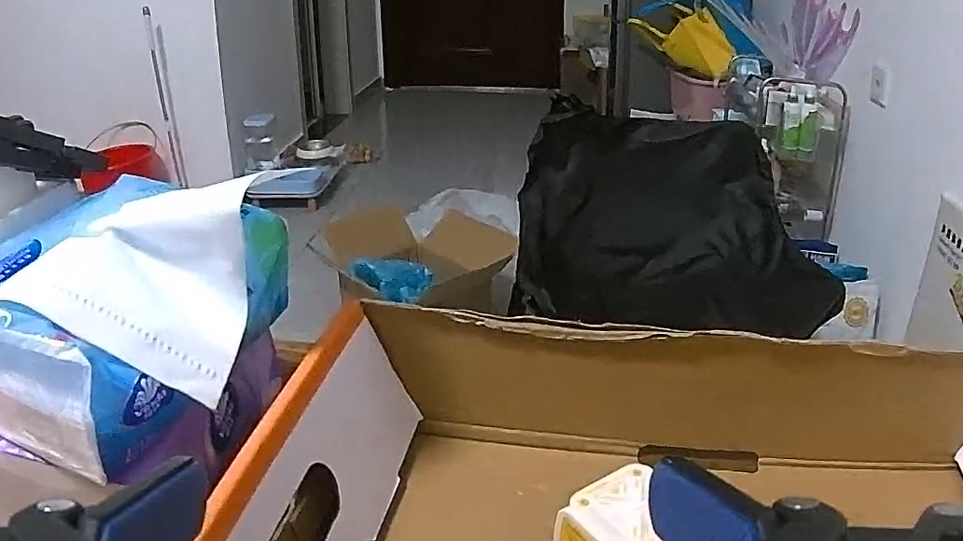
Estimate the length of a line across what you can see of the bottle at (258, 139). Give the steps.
Actual span ≈ 21.9 cm
Endpoints: (257, 115), (261, 171)
Apparent span = √((261 − 257)² + (171 − 115)²) = 56 px
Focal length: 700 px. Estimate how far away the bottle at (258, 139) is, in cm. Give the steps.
Depth = focal length × actual span ÷ apparent span = 700 × 21.9 ÷ 56 = 273.7 cm
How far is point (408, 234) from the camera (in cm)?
180.5
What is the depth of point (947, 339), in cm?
101.1
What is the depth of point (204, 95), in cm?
239.3
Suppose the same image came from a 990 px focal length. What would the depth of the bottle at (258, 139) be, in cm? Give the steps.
Depth = focal length × actual span ÷ apparent span = 990 × 21.9 ÷ 56 = 387.2 cm
